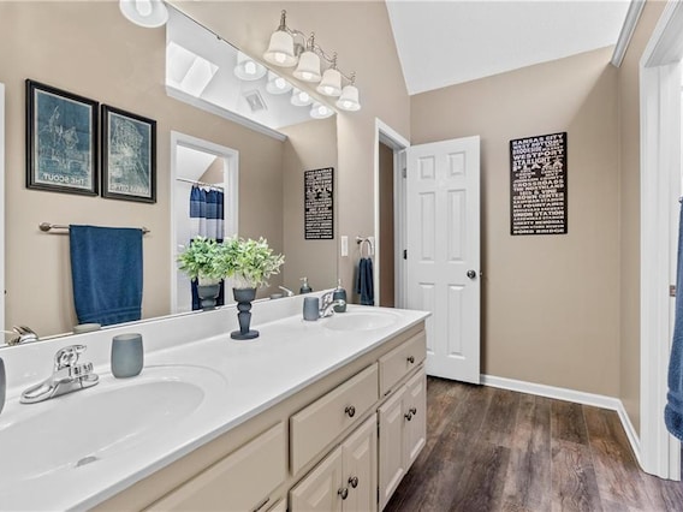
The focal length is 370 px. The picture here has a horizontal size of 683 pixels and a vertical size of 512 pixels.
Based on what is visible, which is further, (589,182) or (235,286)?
(589,182)

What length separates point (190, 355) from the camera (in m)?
1.20

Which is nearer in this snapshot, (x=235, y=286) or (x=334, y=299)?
(x=235, y=286)

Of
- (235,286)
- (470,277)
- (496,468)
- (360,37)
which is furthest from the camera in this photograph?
(470,277)

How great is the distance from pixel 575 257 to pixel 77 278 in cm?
309

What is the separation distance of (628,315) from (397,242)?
1.80m

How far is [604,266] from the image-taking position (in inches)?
108

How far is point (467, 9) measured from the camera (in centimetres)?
281

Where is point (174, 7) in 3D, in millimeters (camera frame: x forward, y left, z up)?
(1326, 610, 907)

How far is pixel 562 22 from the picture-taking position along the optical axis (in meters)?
2.71

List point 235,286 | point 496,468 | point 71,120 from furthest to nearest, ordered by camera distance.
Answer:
point 496,468
point 235,286
point 71,120

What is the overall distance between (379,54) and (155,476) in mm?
3050

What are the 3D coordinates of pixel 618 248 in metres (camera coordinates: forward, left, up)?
(2.68, -1.95, 0.06)

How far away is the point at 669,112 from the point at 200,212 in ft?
7.59

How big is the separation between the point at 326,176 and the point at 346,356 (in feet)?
4.08

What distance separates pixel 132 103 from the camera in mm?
1183

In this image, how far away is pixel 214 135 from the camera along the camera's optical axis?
58.7 inches

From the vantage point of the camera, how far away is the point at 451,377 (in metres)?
3.21

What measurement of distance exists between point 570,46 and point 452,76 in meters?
0.86

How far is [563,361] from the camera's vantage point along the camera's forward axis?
2.89 metres

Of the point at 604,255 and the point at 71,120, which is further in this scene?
the point at 604,255

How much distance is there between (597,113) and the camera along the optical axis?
2.75 m

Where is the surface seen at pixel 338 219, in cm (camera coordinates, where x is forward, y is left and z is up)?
(229, 2, 23)
